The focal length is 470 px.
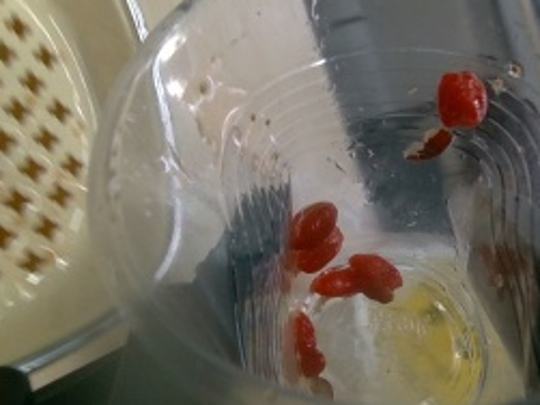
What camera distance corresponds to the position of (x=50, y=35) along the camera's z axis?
0.556 feet

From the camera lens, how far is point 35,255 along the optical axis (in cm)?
15.7

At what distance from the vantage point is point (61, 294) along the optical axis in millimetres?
159

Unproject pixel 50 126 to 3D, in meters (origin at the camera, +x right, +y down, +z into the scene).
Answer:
(-0.072, -0.026, 0.168)

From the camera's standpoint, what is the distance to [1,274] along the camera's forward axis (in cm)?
15.0

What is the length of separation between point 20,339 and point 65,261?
26 millimetres

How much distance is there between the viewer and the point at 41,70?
168 millimetres

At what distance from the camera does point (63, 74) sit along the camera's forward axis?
6.78 inches

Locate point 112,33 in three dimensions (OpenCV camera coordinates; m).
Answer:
(-0.054, -0.060, 0.173)

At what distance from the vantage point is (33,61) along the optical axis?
166 millimetres

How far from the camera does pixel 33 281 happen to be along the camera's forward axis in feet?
0.509

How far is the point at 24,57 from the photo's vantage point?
0.165 m

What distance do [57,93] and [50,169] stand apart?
0.027 metres

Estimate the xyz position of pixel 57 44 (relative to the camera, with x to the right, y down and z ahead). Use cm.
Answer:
(-7.1, -5.4, 17.1)
